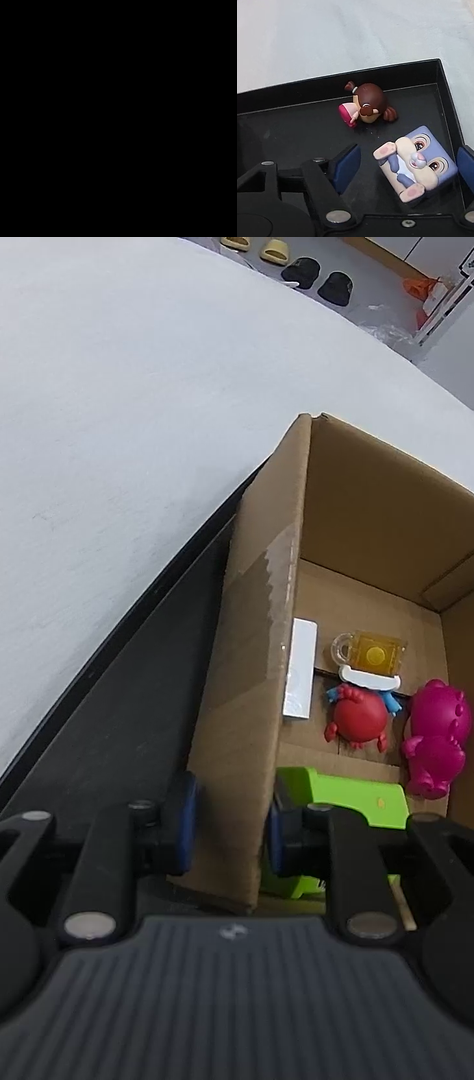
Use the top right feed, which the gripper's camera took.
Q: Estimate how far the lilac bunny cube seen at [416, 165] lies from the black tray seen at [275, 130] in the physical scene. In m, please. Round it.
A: About 0.16 meters.
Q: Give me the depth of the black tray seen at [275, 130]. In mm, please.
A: About 240 millimeters.
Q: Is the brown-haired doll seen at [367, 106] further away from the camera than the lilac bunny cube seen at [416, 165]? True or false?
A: True.
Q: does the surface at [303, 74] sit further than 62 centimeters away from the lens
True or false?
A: False.
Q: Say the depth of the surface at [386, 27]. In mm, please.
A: About 266 millimeters.
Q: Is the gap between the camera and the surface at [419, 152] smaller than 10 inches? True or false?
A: True.
